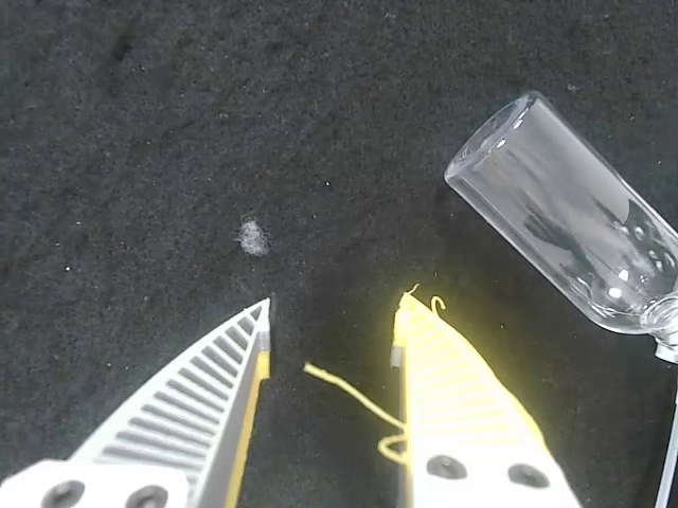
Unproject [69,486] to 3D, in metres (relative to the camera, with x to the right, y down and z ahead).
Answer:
(-0.036, 0.033, 0.067)

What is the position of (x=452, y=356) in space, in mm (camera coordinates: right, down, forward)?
(28, 24, 107)

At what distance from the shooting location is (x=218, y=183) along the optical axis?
0.547 feet

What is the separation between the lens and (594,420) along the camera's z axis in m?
0.193

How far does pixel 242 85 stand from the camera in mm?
170

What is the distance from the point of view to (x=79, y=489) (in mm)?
67

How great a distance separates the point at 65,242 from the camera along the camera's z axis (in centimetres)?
15.7

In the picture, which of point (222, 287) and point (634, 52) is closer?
point (222, 287)

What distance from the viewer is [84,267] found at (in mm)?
157

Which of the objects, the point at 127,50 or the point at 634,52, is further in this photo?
the point at 634,52

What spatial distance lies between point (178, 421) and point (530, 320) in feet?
0.489

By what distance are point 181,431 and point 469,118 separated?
15.6 cm

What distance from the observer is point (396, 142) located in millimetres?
181

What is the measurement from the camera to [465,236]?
186 millimetres

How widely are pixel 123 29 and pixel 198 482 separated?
0.493 ft

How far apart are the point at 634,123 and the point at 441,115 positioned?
0.292 ft

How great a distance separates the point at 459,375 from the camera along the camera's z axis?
0.101 meters

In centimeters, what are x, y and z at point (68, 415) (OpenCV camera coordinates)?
(-8.2, 5.4, 15.4)

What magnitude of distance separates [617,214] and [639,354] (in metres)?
0.073

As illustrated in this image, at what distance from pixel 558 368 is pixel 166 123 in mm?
174

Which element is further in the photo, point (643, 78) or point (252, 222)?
point (643, 78)
